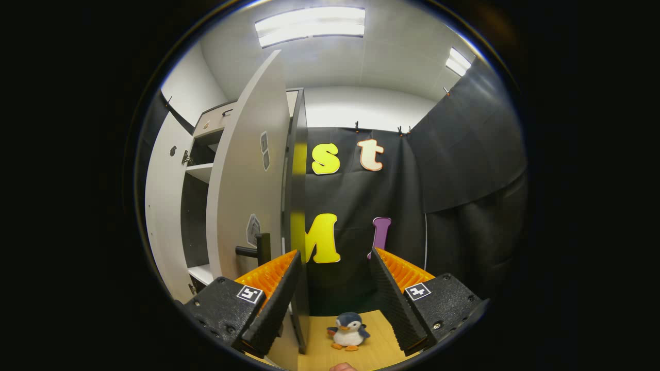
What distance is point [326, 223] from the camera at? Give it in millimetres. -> Around 832 millimetres.
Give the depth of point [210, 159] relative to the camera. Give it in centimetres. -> Around 59.0 centimetres.
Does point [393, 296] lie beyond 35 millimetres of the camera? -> Yes.
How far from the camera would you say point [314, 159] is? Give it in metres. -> Around 0.915 metres.
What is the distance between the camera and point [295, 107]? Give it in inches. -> Around 15.9 inches.
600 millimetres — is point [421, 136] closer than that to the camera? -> No.
